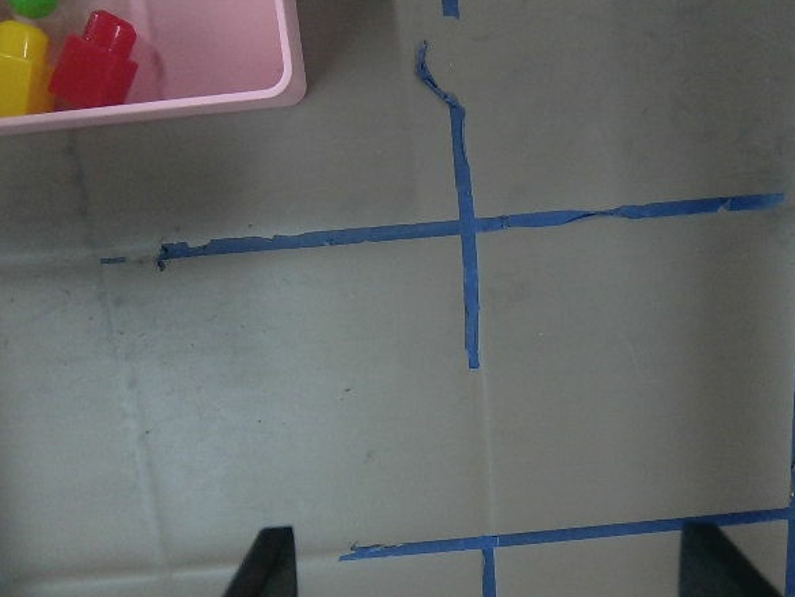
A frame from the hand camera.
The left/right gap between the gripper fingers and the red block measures 21.8 cm to the left.
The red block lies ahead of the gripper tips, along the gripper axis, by 23.7 cm.
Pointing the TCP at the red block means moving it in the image up.
